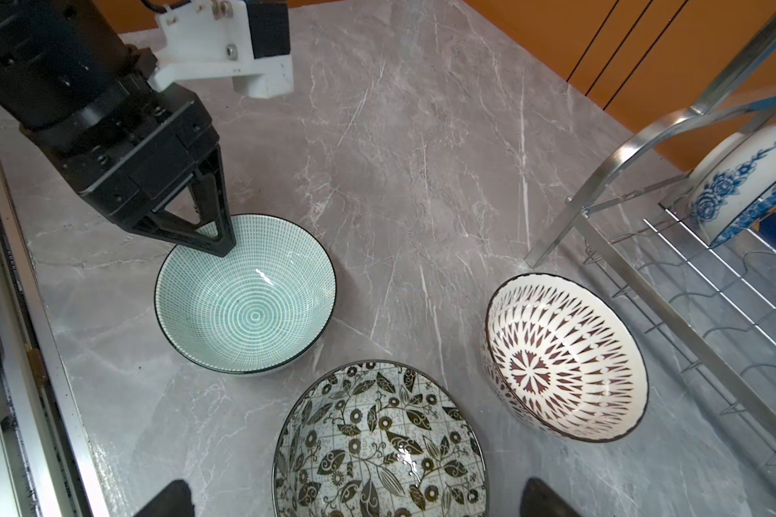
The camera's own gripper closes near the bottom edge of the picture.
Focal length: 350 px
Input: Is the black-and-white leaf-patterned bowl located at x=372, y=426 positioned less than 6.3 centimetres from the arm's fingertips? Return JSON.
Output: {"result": false}
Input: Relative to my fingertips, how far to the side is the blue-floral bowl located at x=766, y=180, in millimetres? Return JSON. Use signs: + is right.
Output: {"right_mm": 330}
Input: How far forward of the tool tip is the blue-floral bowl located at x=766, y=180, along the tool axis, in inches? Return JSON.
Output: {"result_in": 9.3}
